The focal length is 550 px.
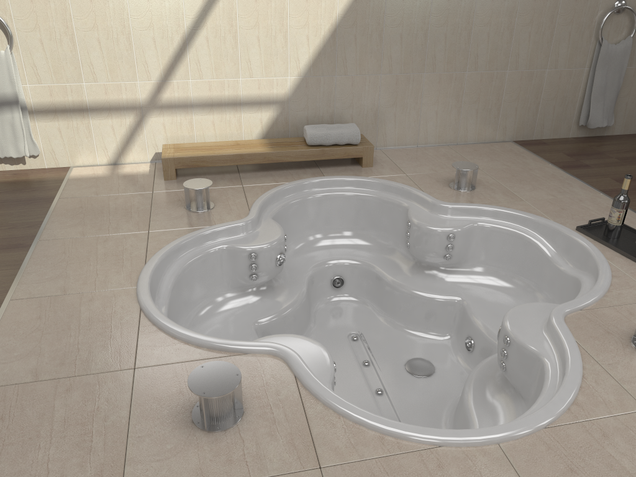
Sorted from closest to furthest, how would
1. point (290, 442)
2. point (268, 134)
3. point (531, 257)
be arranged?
1. point (290, 442)
2. point (531, 257)
3. point (268, 134)

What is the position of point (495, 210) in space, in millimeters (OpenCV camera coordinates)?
(935, -148, 2894)

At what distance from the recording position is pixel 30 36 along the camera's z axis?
9.98ft

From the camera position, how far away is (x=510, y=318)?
6.99ft

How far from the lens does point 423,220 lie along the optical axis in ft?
9.53

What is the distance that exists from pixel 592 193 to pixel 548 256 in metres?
0.69

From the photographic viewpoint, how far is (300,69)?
136 inches

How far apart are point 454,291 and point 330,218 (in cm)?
85

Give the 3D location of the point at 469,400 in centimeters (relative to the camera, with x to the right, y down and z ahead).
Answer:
(61, 65, 223)

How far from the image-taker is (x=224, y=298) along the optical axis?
2.73 metres

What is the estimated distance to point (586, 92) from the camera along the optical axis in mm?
3933

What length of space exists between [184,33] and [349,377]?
216cm

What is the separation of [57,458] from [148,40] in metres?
2.46

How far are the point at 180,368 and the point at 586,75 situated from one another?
11.6 feet

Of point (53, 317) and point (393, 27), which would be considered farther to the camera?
point (393, 27)

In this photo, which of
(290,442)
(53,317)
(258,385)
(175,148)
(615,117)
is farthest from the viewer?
(615,117)

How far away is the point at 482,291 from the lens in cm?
294

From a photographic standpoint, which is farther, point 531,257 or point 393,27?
point 393,27

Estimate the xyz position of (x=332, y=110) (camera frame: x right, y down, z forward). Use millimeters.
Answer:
(96, -838, 3616)

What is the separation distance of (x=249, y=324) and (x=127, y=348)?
2.79ft

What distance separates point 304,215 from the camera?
10.6 ft

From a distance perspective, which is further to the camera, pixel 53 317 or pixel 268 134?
pixel 268 134

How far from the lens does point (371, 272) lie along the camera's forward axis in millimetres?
3174
